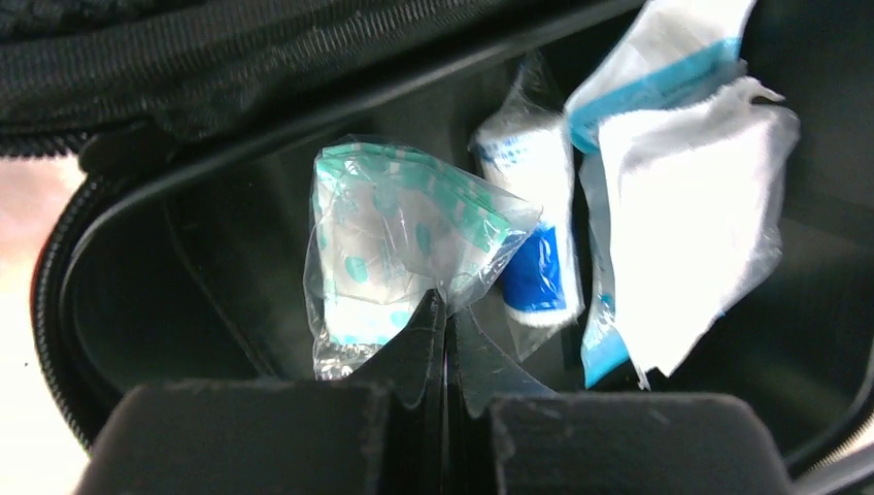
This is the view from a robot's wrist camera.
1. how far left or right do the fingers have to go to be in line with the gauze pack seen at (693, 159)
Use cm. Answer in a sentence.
The lateral offset of the gauze pack seen at (693, 159) from the gripper fingertips is 8.6 cm right.
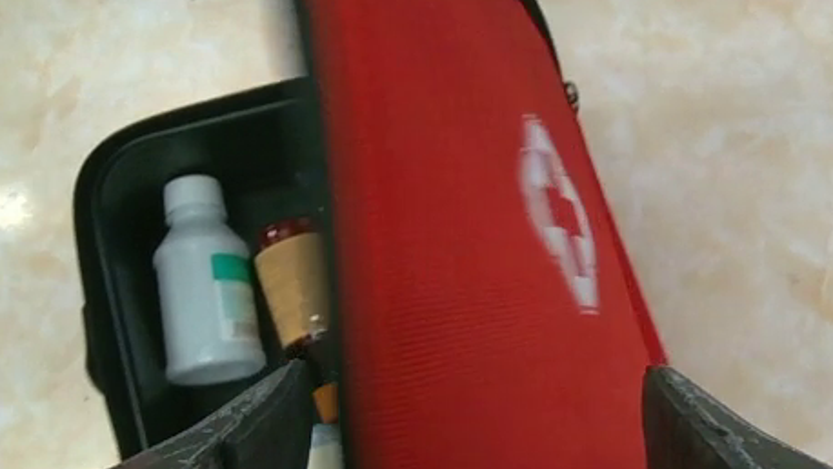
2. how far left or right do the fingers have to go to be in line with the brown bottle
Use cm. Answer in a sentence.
The lateral offset of the brown bottle from the gripper fingertips is 9.6 cm left.
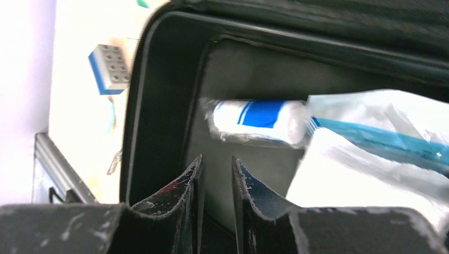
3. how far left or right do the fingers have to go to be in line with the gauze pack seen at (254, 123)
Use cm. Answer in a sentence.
The lateral offset of the gauze pack seen at (254, 123) from the gripper fingertips is 2.8 cm right.
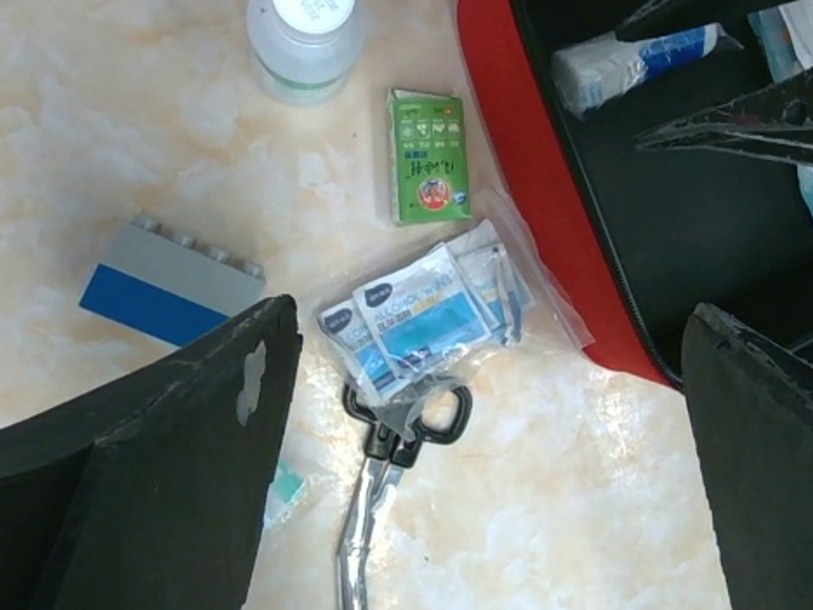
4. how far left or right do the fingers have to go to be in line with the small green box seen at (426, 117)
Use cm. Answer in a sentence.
The lateral offset of the small green box from the gripper fingertips is 2.7 cm left.
